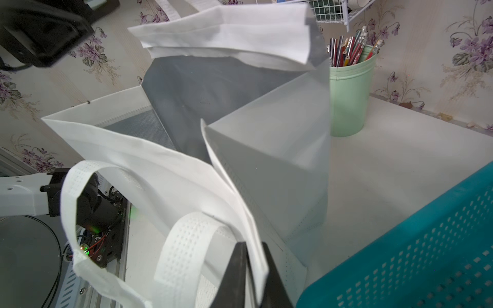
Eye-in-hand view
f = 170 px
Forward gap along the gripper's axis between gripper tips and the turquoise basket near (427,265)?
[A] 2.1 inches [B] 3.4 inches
A
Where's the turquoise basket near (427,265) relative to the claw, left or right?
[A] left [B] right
B
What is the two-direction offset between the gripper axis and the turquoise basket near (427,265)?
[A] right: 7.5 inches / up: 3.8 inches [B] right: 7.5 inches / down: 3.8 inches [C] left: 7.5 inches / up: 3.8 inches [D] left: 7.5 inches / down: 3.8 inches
B
